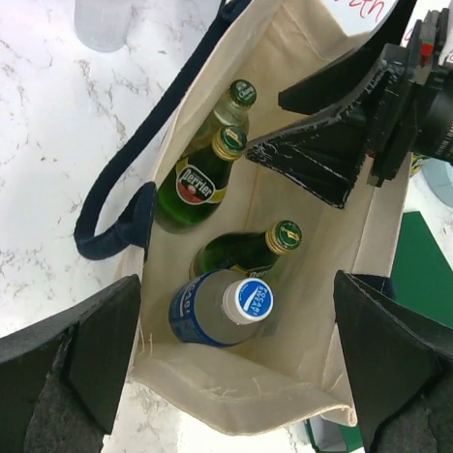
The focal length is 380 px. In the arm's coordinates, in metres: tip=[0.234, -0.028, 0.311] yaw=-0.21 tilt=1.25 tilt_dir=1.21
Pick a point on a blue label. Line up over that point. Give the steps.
Blue label: pixel (255, 294)
Going straight down, the gripper lands at: (126, 335)
Gap right in the picture ~ 0.056 m
Gap up in the picture ~ 0.015 m
Picture right, in the arm's axes = (cos(yaw), sin(yaw)) = (cos(-0.21), sin(-0.21)) = (0.978, -0.208)
Picture up, in the arm's axes = (-sin(yaw), cos(yaw)) = (0.208, 0.978)
Move = gap right * picture right + gap up * picture up = 0.056 * (0.978, -0.208) + 0.015 * (0.208, 0.978) = (0.058, 0.003) m
New position = tip + move = (0.234, -0.028) + (0.058, 0.003) = (0.292, -0.025) m
Distance to move = sqrt(0.058**2 + 0.003**2) = 0.058 m
Lined up already (within 0.02 m)? 0.058 >= 0.02, so no
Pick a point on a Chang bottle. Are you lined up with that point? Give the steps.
Chang bottle: pixel (235, 102)
Going straight down, the gripper lands at: (126, 335)
Gap right in the picture ~ 0.057 m
Gap up in the picture ~ 0.202 m
Picture right, in the arm's axes = (cos(yaw), sin(yaw)) = (cos(-0.21), sin(-0.21)) = (0.978, -0.208)
Picture up, in the arm's axes = (-sin(yaw), cos(yaw)) = (0.208, 0.978)
Move = gap right * picture right + gap up * picture up = 0.057 * (0.978, -0.208) + 0.202 * (0.208, 0.978) = (0.098, 0.186) m
New position = tip + move = (0.234, -0.028) + (0.098, 0.186) = (0.332, 0.158) m
Distance to move = sqrt(0.098**2 + 0.186**2) = 0.210 m
Lined up (within 0.02 m)? 0.210 >= 0.02, so no
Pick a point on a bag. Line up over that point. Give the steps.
Bag: pixel (280, 377)
Going straight down, the gripper lands at: (126, 335)
Gap right in the picture ~ 0.068 m
Gap up in the picture ~ -0.039 m
Picture right, in the arm's axes = (cos(yaw), sin(yaw)) = (cos(-0.21), sin(-0.21)) = (0.978, -0.208)
Picture up, in the arm's axes = (-sin(yaw), cos(yaw)) = (0.208, 0.978)
Move = gap right * picture right + gap up * picture up = 0.068 * (0.978, -0.208) + (-0.039) * (0.208, 0.978) = (0.058, -0.052) m
New position = tip + move = (0.234, -0.028) + (0.058, -0.052) = (0.292, -0.080) m
Distance to move = sqrt(0.058**2 + (-0.052)**2) = 0.078 m
Lined up already (within 0.02 m)? 0.078 >= 0.02, so no
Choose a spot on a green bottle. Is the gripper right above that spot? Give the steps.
Green bottle: pixel (250, 254)
Going straight down, the gripper lands at: (126, 335)
Gap right in the picture ~ 0.084 m
Gap up in the picture ~ 0.065 m
Picture right, in the arm's axes = (cos(yaw), sin(yaw)) = (cos(-0.21), sin(-0.21)) = (0.978, -0.208)
Picture up, in the arm's axes = (-sin(yaw), cos(yaw)) = (0.208, 0.978)
Move = gap right * picture right + gap up * picture up = 0.084 * (0.978, -0.208) + 0.065 * (0.208, 0.978) = (0.096, 0.046) m
New position = tip + move = (0.234, -0.028) + (0.096, 0.046) = (0.330, 0.018) m
Distance to move = sqrt(0.096**2 + 0.046**2) = 0.106 m
Lined up (within 0.02 m)? 0.106 >= 0.02, so no
